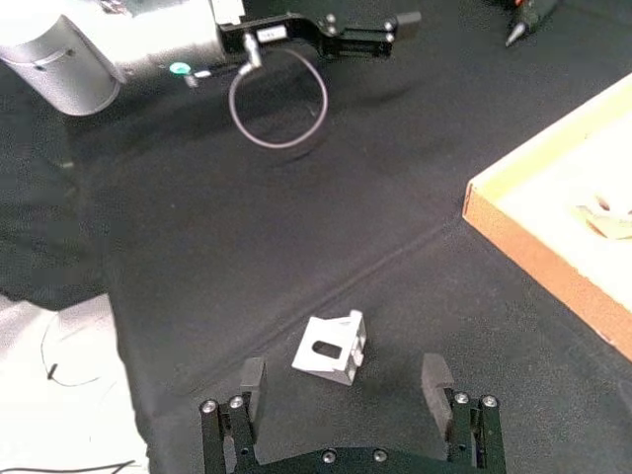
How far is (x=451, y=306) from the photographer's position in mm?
258

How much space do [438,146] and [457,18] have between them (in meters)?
0.208

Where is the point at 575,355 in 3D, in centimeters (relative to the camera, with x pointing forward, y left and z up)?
(23.0, -15.5, -7.0)

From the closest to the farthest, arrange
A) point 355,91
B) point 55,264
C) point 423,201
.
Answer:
point 423,201 < point 355,91 < point 55,264

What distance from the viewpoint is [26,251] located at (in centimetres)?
92.1

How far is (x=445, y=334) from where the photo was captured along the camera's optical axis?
9.81 inches

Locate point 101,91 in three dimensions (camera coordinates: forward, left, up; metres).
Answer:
(0.287, 0.159, 0.109)

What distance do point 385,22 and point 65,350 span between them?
45.09 inches

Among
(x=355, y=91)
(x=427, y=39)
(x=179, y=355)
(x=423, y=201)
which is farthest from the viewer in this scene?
(x=427, y=39)

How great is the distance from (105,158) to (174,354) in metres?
0.237

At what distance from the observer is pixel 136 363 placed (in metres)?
0.274

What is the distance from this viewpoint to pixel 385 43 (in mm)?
286

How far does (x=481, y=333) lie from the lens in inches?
9.69

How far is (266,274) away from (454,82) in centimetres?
26.5

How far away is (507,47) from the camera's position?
1.304 feet

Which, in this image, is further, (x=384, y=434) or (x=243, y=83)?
(x=243, y=83)

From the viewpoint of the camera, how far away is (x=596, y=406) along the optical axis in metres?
0.214

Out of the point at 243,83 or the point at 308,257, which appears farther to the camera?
the point at 243,83

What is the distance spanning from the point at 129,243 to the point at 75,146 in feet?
0.543

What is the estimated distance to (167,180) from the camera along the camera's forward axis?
0.367m

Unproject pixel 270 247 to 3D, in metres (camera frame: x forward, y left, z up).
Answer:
(0.308, 0.036, -0.008)

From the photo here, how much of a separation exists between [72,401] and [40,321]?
282mm

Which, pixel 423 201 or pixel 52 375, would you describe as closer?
pixel 423 201
